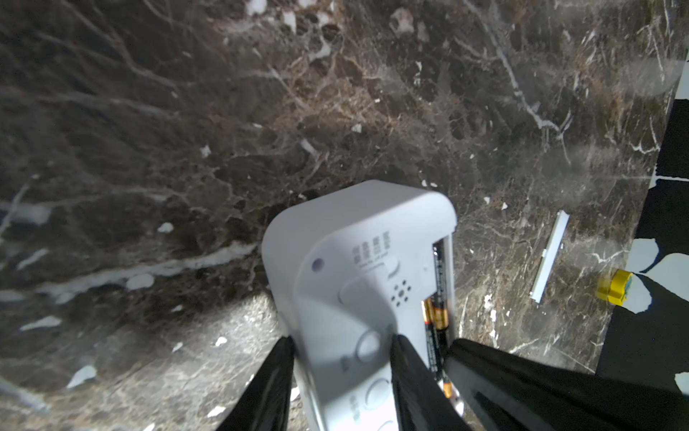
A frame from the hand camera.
In the plane perpendicular to the gripper's axis, the tool must move to align with the alarm at (354, 243) by 0.5 centimeters to the right and 4.4 centimeters up.
The sideways correction needed to align the end effector with the white battery cover at (550, 256) is 23.5 centimeters to the right.
From where the picture was taken, the alarm at (354, 243) is about 7.8 centimeters away.
Projected onto the approach axis, the distance from the fingertips to the white battery cover at (550, 256) comes to 15.3 centimeters.
